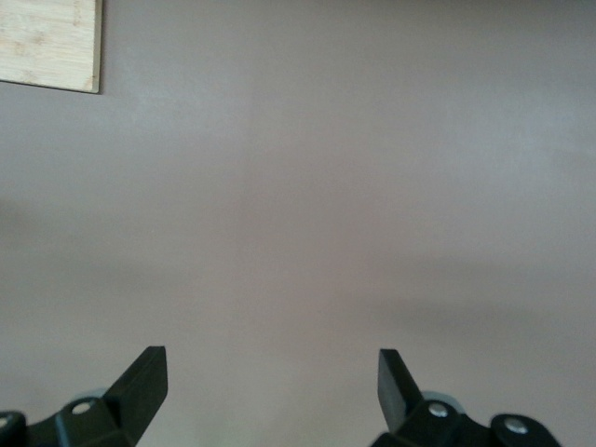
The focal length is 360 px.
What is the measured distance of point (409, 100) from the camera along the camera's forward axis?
531mm

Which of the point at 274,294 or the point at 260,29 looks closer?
the point at 260,29

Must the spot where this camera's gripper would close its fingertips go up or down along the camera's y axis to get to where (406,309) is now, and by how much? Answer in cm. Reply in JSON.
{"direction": "down", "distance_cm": 7.8}

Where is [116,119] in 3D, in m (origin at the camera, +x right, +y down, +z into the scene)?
(-0.283, -0.163, 0.552)

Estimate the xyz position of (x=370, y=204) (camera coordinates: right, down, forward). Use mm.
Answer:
(108, -32, 559)

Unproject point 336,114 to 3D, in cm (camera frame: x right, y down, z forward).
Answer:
(5.4, -16.6, 53.9)

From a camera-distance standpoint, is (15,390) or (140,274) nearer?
(140,274)

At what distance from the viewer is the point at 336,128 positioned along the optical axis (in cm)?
54.2

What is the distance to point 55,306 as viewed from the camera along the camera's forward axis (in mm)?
607

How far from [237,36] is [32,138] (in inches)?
14.20

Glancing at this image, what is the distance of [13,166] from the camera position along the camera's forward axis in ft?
1.870

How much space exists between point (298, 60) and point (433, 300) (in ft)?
1.398

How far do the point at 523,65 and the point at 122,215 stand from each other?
0.650 metres

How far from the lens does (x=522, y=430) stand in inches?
3.61

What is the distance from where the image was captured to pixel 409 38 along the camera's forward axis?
1.695 ft

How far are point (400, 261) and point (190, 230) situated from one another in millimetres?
339

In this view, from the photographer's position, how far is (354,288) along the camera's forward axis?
58.2cm

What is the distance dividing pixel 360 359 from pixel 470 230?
276 millimetres

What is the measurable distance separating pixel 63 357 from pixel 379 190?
1.998 feet

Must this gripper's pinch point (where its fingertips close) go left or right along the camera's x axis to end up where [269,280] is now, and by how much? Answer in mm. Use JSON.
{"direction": "left", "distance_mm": 39}

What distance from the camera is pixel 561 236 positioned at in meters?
0.555

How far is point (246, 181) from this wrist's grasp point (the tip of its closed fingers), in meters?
0.423

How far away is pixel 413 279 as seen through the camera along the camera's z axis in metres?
0.576

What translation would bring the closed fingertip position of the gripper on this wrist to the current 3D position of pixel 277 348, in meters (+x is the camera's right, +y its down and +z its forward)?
(-0.027, 0.148, 0.440)

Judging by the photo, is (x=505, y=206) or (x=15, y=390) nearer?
(x=505, y=206)
